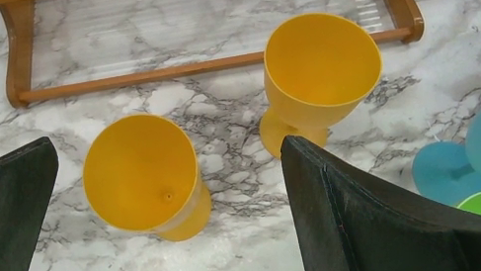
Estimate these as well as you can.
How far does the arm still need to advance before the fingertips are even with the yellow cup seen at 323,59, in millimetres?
159 millimetres
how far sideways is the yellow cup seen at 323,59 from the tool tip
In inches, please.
right: 5.0 inches
